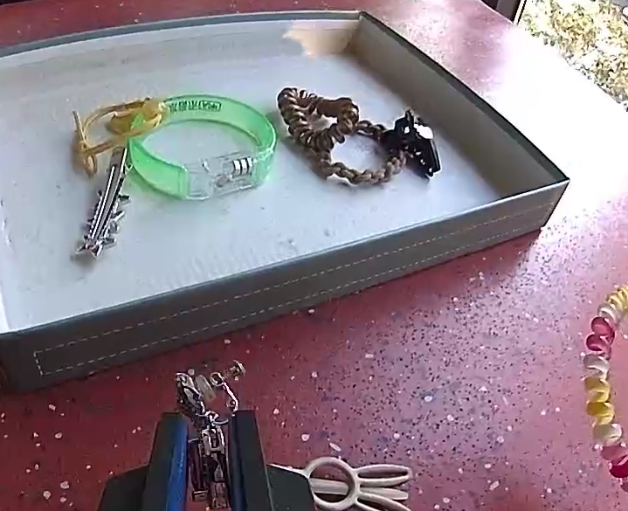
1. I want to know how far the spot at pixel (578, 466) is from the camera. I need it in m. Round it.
0.20
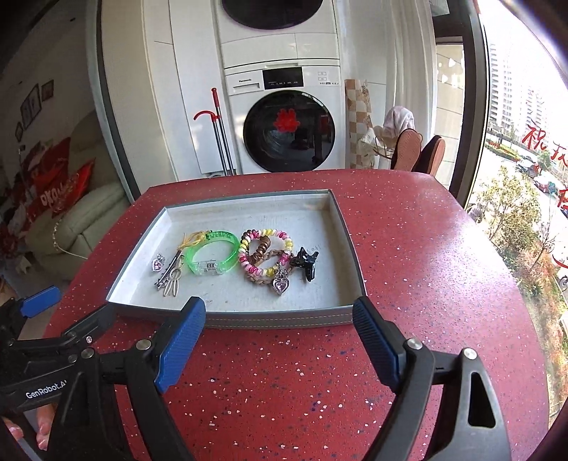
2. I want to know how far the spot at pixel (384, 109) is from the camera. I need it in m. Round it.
1.00
